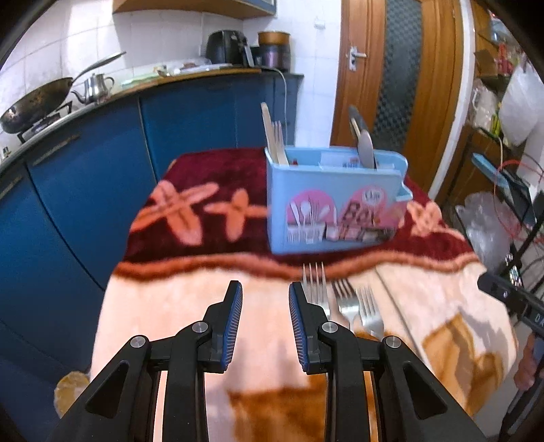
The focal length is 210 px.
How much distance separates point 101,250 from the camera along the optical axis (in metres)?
0.514

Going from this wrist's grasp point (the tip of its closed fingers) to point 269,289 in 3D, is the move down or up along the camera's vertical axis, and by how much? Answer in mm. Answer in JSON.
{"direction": "down", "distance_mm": 24}

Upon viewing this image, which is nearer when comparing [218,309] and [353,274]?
[218,309]

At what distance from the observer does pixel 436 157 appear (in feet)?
3.445

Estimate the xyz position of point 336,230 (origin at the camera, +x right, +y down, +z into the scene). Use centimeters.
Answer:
(7.9, -0.2, 23.3)

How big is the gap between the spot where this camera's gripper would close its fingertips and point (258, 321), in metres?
0.074

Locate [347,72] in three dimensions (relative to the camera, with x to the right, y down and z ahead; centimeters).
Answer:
(51.4, -102.4, 98.0)

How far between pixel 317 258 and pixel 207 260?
12.9 cm

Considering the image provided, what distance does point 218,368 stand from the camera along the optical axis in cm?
6.4

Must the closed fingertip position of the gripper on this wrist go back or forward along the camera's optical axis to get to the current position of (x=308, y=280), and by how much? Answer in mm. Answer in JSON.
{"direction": "forward", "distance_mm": 88}

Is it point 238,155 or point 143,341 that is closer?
point 143,341

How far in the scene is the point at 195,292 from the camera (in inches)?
8.06

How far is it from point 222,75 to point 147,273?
2.696ft

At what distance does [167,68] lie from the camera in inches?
31.06

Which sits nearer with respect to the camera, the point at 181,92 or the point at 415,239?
the point at 415,239

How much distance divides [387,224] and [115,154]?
0.667 meters

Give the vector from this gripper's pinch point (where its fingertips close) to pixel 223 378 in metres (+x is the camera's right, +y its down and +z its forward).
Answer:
(-0.038, 0.090, 0.014)

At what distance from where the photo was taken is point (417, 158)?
114.3 centimetres

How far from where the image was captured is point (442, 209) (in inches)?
22.10

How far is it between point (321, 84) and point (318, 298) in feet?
5.062

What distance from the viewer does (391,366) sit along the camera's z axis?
0.052 meters

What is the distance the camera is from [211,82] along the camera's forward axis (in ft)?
2.107

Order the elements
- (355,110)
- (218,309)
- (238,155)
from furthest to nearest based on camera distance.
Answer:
1. (238,155)
2. (355,110)
3. (218,309)

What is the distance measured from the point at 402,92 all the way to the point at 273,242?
142.6 centimetres

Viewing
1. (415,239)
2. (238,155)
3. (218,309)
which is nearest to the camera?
(218,309)

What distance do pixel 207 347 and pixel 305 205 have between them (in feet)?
0.548

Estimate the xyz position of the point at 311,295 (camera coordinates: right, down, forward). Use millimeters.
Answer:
(44, 63, 201)
